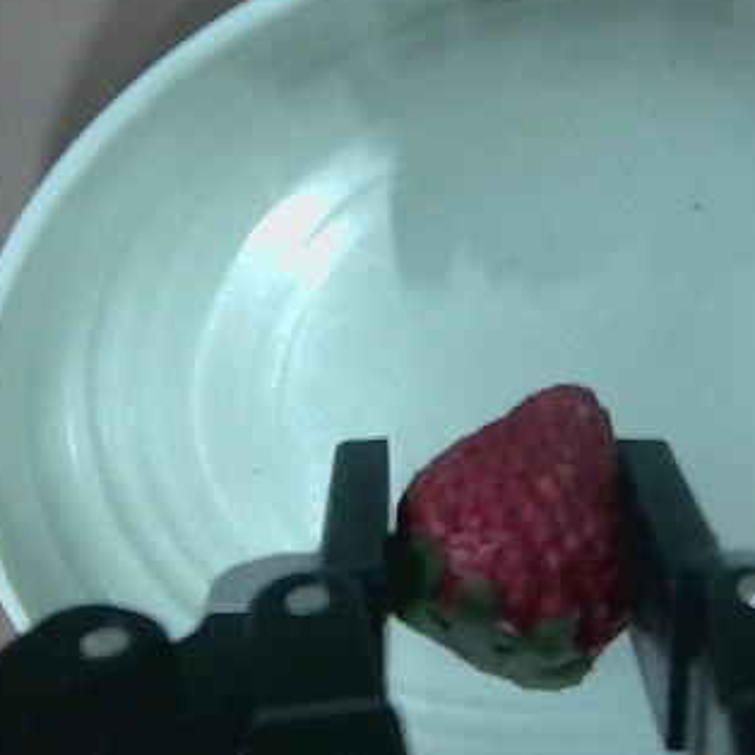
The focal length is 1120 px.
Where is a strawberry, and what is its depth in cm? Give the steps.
Position in the image: (506, 547)
Opposite edges: (498, 419), (517, 685)
Span in the image = sqrt((517 - 498)**2 + (685 - 419)**2) = 267 px
Physical span ~ 3.2 cm
Distance from the camera = focal length * physical span / span in the image = 1120 * 3.2 / 267 = 13.4 cm
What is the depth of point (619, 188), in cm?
16.4
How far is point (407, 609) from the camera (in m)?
0.137
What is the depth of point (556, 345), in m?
0.180
